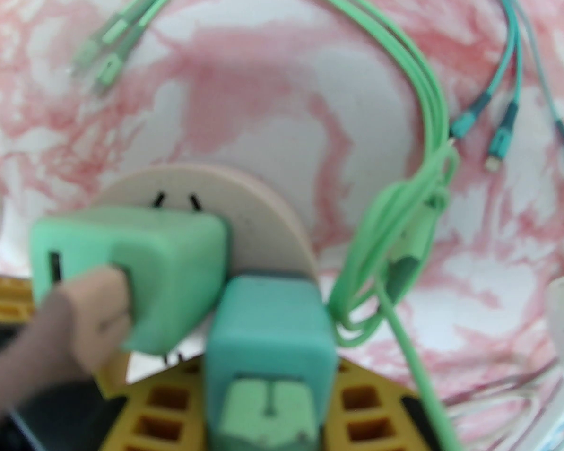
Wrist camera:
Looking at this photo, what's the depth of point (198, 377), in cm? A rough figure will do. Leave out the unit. 7
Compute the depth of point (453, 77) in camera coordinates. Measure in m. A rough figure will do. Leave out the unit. 0.11
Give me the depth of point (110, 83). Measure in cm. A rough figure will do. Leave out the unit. 12
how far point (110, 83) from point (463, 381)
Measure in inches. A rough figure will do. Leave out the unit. 10
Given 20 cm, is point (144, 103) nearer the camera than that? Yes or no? yes
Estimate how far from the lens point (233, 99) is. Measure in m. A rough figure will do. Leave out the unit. 0.12
